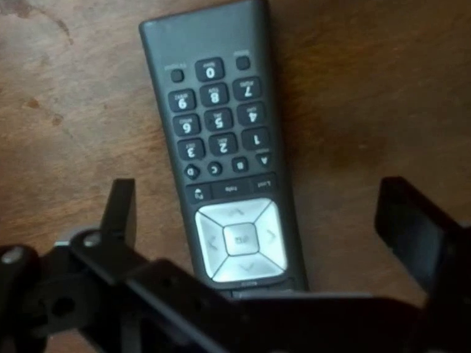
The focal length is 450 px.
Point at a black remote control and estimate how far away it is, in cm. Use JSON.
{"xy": [205, 44], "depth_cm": 17.4}
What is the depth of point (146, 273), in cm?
9.3
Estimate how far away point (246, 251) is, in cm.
18.7
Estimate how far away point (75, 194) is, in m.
0.222
